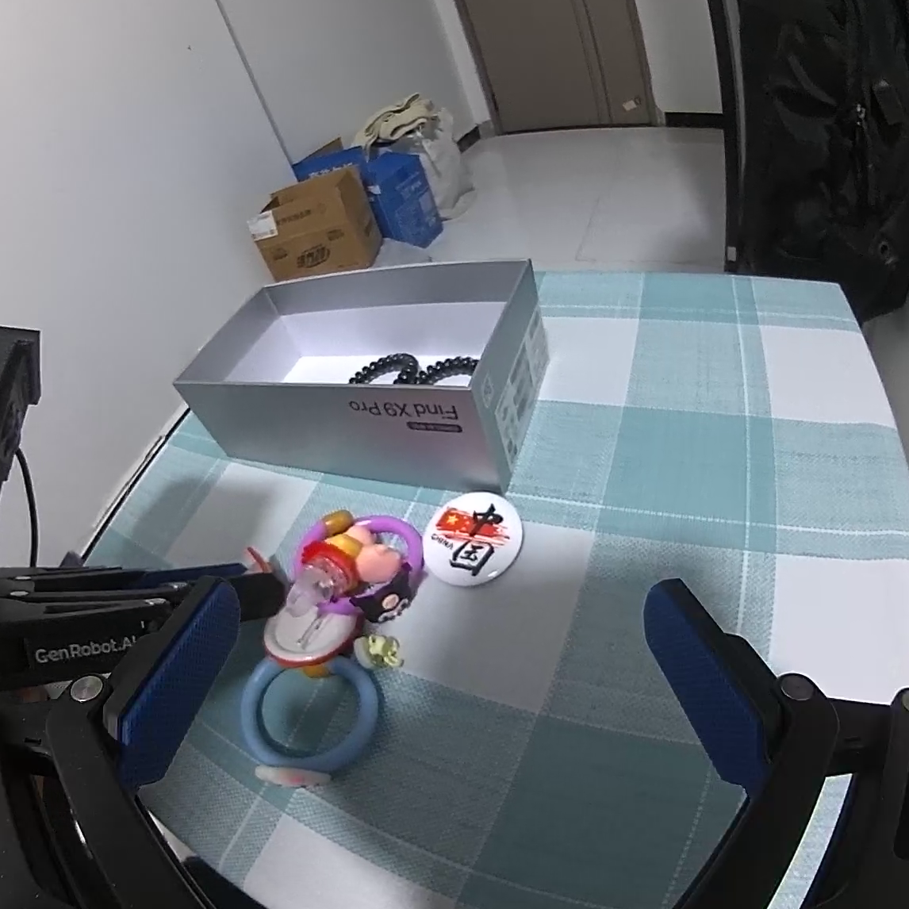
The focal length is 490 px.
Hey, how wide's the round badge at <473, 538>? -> 0.041 m
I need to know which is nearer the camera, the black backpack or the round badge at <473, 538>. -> the round badge
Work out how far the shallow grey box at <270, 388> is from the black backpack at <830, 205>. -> 0.449 m
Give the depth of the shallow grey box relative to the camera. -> 0.209 m
